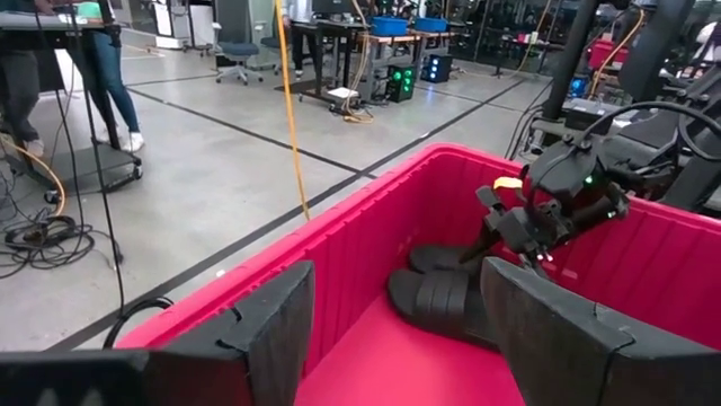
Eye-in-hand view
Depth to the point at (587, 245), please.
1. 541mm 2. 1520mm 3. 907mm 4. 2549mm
1

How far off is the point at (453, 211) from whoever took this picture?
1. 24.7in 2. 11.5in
1

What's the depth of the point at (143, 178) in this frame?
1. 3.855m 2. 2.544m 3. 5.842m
2

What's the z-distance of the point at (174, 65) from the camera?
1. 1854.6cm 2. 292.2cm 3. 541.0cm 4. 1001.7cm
3

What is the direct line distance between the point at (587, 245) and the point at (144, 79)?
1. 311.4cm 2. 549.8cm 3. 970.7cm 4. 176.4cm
2

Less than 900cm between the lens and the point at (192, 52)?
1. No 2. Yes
2

